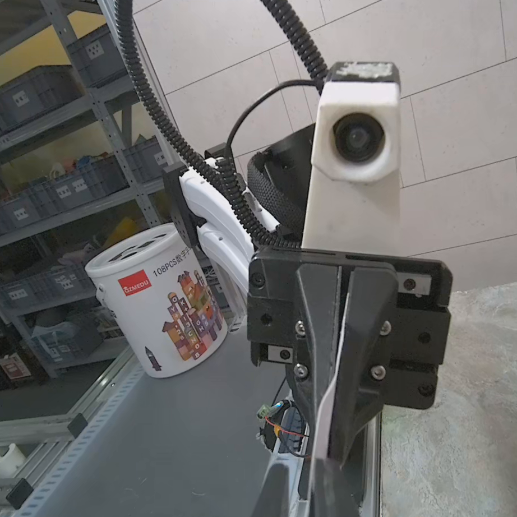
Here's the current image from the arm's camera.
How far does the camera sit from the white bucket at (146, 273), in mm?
636
